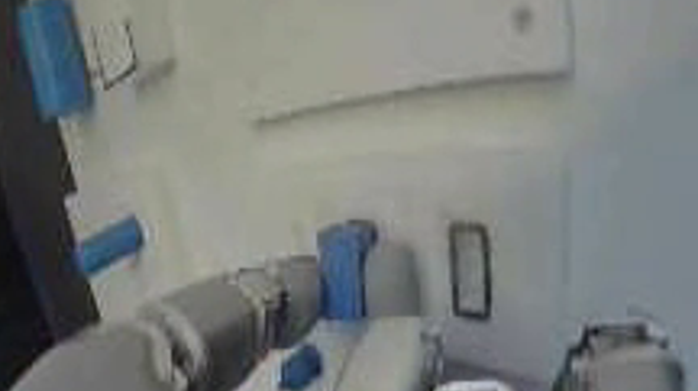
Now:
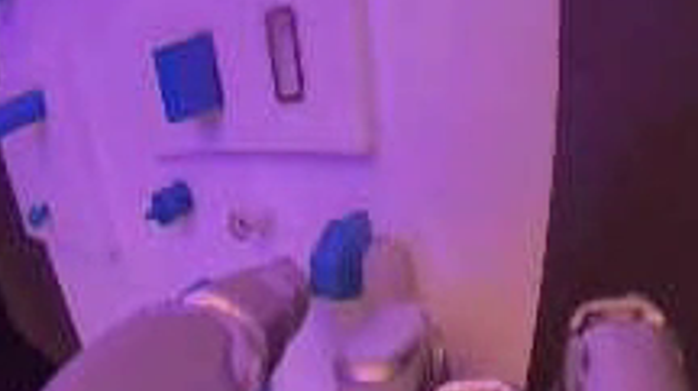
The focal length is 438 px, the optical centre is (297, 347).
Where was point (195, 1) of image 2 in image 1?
[353, 182]
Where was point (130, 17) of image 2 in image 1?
[260, 174]
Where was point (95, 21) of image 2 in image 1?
[209, 164]
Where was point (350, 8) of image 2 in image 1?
[554, 241]
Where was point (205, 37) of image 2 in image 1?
[367, 227]
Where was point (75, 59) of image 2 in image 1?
[182, 198]
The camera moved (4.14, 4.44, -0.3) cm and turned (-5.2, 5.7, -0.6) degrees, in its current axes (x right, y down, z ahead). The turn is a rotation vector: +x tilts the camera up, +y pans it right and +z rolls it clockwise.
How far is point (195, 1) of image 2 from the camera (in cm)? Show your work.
In image 1: (353, 182)
Lens distortion: too large to triangulate
Depth by eye ≈ 13.4 cm
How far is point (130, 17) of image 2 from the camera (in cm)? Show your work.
In image 1: (260, 174)
Lens distortion: too large to triangulate
Depth by eye ≈ 15.9 cm
